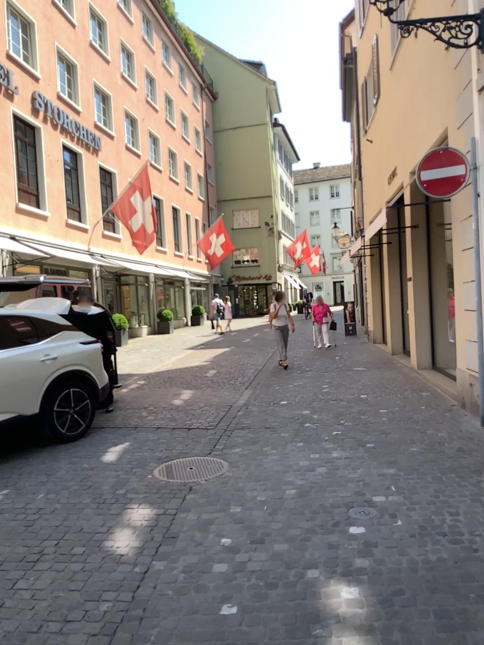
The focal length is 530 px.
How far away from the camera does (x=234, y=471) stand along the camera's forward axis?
482cm

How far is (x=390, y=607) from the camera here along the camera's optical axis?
261cm

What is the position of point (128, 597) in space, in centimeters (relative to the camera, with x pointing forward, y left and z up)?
(288, 62, -149)

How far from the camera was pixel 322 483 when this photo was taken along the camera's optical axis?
14.3 feet

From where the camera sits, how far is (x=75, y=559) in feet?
10.9

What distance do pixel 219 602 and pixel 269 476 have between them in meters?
1.89

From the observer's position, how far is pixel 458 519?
11.6 feet

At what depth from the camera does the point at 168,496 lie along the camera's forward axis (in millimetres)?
4301

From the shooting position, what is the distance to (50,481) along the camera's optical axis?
15.6 feet

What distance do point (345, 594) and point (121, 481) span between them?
2507 mm

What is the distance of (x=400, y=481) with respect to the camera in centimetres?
427

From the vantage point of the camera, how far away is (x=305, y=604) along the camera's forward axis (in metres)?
2.68

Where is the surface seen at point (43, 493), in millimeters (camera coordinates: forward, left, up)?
(4469, 1678, -1453)

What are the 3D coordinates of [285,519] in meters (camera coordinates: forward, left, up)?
(3.74, -0.29, -1.39)
